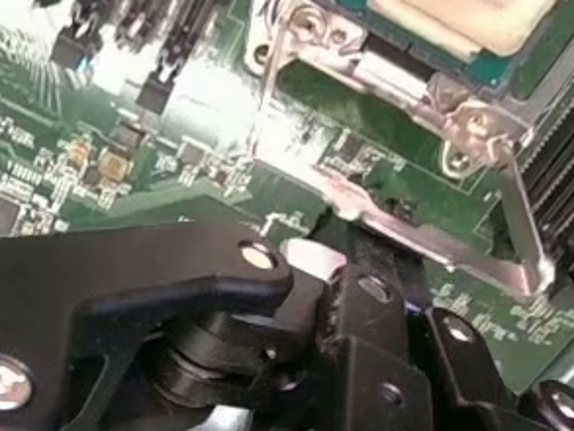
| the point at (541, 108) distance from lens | 7 in |
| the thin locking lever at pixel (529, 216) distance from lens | 8 in |
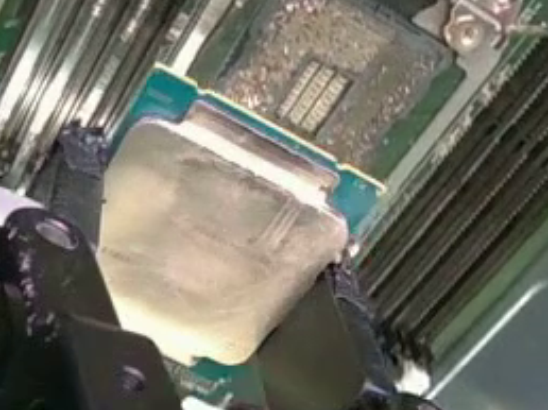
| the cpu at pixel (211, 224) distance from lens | 6 in |
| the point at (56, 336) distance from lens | 3 in |
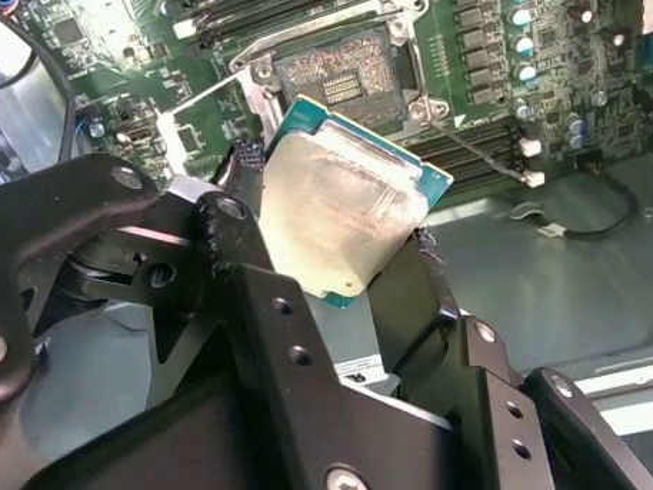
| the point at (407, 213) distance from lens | 6 in |
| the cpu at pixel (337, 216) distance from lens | 6 in |
